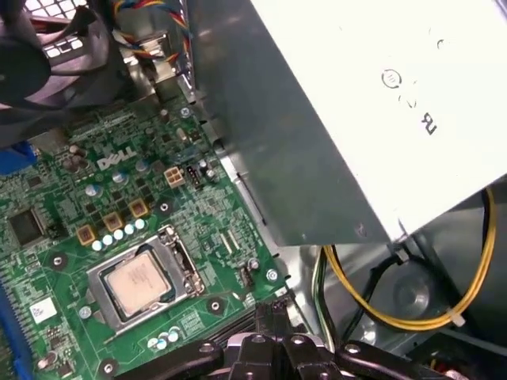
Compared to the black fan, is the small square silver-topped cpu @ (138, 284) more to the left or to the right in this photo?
right
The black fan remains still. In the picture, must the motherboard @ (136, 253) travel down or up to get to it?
up
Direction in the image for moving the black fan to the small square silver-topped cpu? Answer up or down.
down
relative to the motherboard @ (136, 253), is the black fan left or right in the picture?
left
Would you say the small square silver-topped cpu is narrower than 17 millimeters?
no
